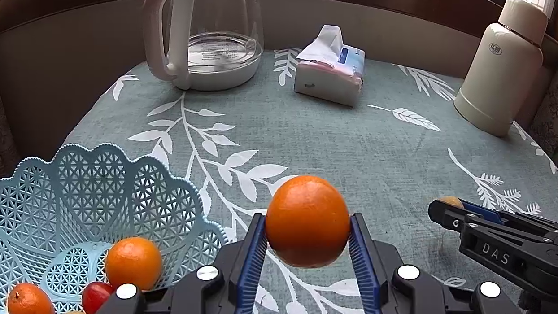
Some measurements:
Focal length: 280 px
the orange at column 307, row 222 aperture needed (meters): 0.035
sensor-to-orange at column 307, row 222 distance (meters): 0.105
